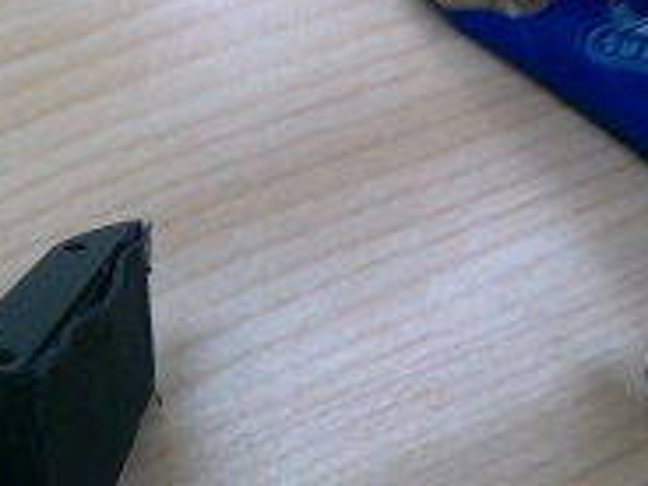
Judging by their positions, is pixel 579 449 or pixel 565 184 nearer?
pixel 579 449

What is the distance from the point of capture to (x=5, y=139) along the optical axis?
0.13 m

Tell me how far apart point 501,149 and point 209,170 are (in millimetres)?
49

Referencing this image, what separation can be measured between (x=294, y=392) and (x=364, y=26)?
0.07 meters

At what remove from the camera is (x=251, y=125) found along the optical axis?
13.1 cm

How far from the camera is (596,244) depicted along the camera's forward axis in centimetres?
11.9

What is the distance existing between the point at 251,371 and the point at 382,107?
2.04 inches

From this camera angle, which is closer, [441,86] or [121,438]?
[121,438]

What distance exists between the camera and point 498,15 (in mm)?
132

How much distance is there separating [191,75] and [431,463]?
0.256 ft

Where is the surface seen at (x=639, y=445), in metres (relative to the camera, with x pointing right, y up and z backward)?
(0.043, -0.028, -0.103)

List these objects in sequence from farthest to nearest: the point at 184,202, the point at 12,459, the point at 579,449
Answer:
the point at 184,202, the point at 579,449, the point at 12,459

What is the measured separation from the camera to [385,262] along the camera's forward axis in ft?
0.39

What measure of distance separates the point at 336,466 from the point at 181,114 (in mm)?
65

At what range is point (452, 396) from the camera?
10.7 cm

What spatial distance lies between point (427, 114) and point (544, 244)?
0.100 ft

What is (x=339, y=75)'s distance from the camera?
136mm

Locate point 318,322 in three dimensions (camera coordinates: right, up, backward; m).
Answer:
(-0.001, -0.012, -0.112)

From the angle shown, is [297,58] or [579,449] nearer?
[579,449]

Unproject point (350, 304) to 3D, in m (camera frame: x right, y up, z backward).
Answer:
(0.004, -0.009, -0.114)

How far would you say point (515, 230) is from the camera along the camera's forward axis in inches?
4.73

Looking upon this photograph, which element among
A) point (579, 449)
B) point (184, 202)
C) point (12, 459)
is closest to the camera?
point (12, 459)

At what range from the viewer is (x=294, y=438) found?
0.10 metres
